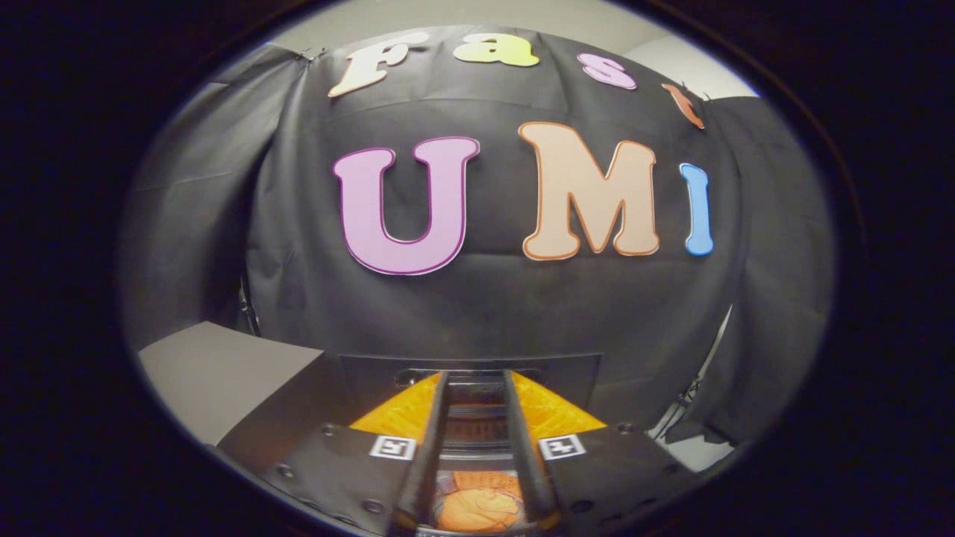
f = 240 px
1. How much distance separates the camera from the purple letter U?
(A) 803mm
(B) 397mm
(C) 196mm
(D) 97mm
B
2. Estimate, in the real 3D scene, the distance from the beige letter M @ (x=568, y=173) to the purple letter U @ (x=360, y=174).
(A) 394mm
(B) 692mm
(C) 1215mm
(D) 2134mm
A
